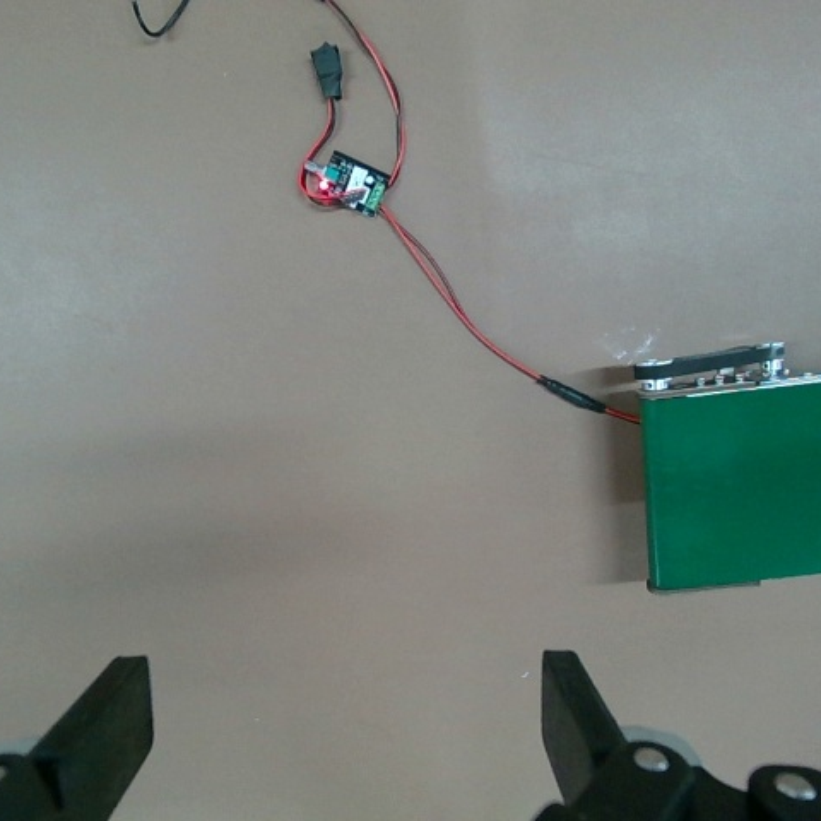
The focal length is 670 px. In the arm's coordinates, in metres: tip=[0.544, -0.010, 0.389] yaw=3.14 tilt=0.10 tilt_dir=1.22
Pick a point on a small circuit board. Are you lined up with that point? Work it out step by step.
Small circuit board: pixel (361, 183)
Spot straight below the gripper: (396, 405)
Error right in the picture ≈ -0.023 m
Error up in the picture ≈ 0.177 m
Picture right, in the arm's axes = (cos(yaw), sin(yaw)) = (cos(3.14), sin(3.14)) = (-1.000, 0.002)
Picture up, in the arm's axes = (-sin(yaw), cos(yaw)) = (-0.002, -1.000)
Move = error right × picture right + error up × picture up = -0.023 × (-1.000, 0.002) + 0.177 × (-0.002, -1.000) = (0.023, -0.177) m
New position = tip + move = (0.544, -0.010) + (0.023, -0.177) = (0.567, -0.187) m
Length of the move = √(0.023² + (-0.177)²) = 0.178 m
Lined up (within 0.02 m)? 0.178 ≥ 0.02, so no
